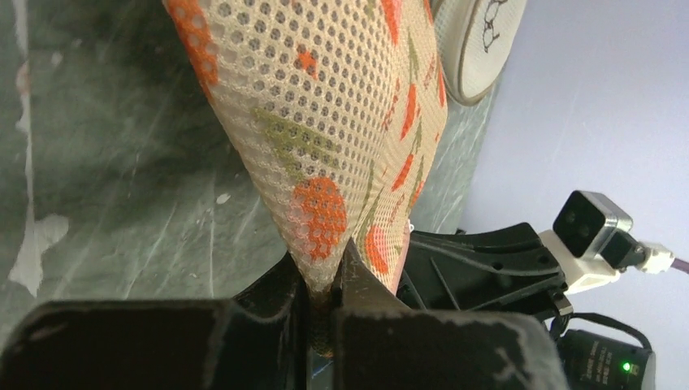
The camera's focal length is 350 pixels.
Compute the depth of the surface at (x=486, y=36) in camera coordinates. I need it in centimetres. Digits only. 37.1
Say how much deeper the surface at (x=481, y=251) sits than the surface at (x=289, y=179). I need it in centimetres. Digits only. 18.0
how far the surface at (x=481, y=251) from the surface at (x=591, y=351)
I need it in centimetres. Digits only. 11.5
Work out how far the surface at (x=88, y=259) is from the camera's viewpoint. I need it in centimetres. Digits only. 15.0
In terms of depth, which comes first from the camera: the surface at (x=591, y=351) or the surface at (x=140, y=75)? surface at (x=140, y=75)
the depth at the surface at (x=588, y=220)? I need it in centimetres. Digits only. 25.6
